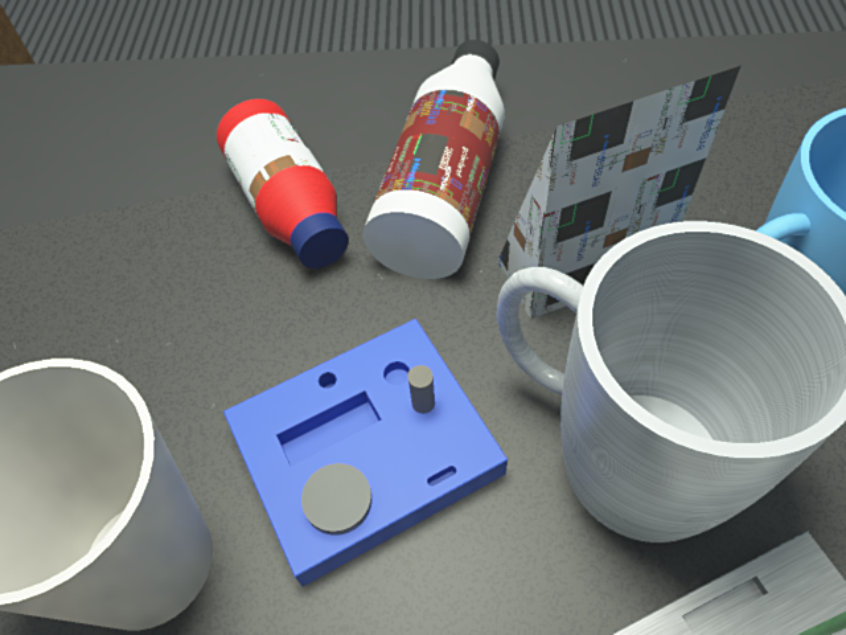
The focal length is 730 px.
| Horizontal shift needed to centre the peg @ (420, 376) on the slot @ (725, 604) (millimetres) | 154 millimeters |
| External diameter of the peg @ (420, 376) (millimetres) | 12 millimeters |
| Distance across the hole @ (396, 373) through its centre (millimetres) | 14 millimeters |
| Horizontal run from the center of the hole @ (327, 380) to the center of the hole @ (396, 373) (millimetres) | 35 millimeters |
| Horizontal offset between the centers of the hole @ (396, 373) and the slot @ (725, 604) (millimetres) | 175 millimeters |
